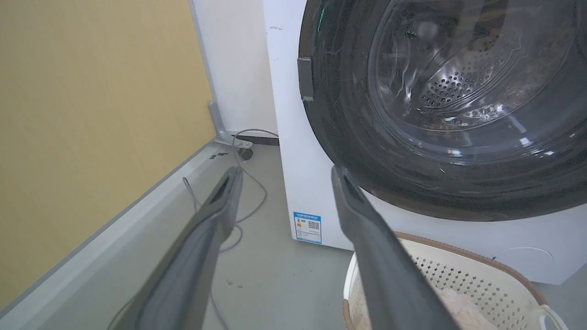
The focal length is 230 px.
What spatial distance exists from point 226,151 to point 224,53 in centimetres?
46.0

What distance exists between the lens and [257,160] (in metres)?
1.05

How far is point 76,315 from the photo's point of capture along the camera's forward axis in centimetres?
53.4

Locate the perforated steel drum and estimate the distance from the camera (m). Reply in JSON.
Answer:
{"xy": [458, 78], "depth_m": 0.341}

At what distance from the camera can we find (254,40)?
0.89m

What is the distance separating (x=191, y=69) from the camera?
0.91m

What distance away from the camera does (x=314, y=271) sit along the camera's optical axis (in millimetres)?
576

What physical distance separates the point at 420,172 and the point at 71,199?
2.775 feet

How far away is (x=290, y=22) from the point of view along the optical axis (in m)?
0.32

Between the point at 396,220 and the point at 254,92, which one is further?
the point at 254,92

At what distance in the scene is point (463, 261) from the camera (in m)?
0.42

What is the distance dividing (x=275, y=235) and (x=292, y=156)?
1.090ft

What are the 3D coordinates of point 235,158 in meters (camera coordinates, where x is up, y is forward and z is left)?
(-0.001, 1.078, 0.272)

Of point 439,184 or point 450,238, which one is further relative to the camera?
point 450,238

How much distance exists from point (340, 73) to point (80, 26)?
68.1cm

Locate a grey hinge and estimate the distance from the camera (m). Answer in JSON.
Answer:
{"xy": [304, 78], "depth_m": 0.324}

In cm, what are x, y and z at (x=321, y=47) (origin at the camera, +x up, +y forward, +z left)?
(15.0, 30.2, -3.9)

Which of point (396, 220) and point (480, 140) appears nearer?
point (480, 140)

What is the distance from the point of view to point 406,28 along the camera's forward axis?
312mm
